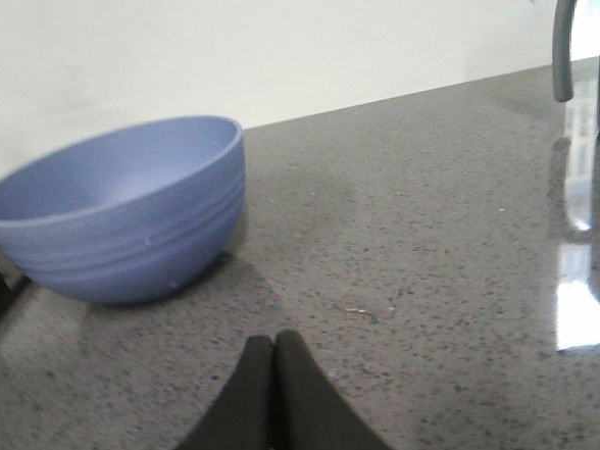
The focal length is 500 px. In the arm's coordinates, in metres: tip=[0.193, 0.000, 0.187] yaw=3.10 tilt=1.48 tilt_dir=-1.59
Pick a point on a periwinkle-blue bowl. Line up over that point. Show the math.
Periwinkle-blue bowl: pixel (122, 214)
Where the gripper would land: below the image
Error right in the image ≈ -0.067 m
Error up in the image ≈ 0.109 m
Image right, in the arm's axes = (cos(yaw), sin(yaw)) = (cos(3.10), sin(3.10)) = (-0.999, 0.042)
Image up, in the arm's axes = (-sin(yaw), cos(yaw)) = (-0.042, -0.999)
Move = error right · image right + error up · image up = -0.067 · (-0.999, 0.042) + 0.109 · (-0.042, -0.999) = (0.062, -0.112) m
New position = tip + move = (0.193, 0.000) + (0.062, -0.112) = (0.255, -0.112) m
Distance to move = √(0.062² + (-0.112)²) = 0.128 m
Already lined up (within 0.02 m)? 0.128 ≥ 0.02, so no
